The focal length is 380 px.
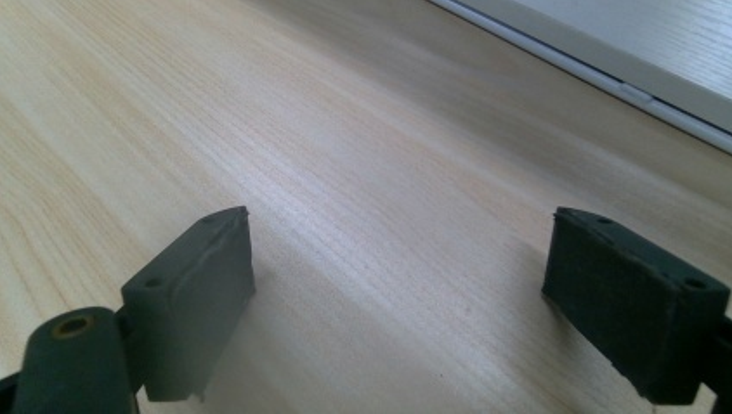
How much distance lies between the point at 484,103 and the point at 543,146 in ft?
0.082

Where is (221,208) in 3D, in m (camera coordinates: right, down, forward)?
(-0.043, 0.001, 0.113)

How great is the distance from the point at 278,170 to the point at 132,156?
0.049 metres

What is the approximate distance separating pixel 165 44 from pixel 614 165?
16.8 cm

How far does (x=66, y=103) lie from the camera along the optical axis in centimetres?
13.3

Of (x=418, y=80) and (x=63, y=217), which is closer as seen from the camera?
(x=63, y=217)

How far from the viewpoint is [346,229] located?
4.28 inches

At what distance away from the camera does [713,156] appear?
11.9 cm

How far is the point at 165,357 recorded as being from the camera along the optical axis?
61 mm

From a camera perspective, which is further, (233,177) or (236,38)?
(236,38)

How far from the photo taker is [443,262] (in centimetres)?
10.4

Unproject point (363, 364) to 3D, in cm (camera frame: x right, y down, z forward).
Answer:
(-0.1, 3.8, 9.2)

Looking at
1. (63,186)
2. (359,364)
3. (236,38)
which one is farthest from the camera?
(236,38)

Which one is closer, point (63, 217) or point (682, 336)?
point (682, 336)

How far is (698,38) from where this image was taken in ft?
0.405

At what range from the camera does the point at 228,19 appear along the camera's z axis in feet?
0.505

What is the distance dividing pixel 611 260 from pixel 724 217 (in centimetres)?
7.6

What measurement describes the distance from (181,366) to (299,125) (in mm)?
85

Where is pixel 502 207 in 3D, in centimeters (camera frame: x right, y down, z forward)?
(4.0, 0.0, 11.2)

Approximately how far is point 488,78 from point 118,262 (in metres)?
0.133

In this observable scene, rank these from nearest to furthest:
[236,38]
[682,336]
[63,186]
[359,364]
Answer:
[682,336]
[359,364]
[63,186]
[236,38]

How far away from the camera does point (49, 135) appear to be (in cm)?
12.6

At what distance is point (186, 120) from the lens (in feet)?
0.423
